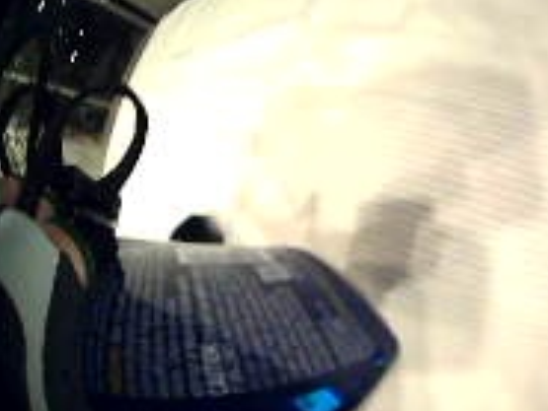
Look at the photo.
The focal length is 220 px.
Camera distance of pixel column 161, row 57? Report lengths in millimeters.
The depth is 431 millimeters.
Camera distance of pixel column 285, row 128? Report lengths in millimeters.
The depth is 179 millimeters.
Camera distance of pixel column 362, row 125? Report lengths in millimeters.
The depth is 138 millimeters.
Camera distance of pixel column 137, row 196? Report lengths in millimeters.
The depth is 379 millimeters.
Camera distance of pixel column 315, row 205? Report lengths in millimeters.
The depth is 157 millimeters.
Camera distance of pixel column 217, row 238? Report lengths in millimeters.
The depth is 208 millimeters.
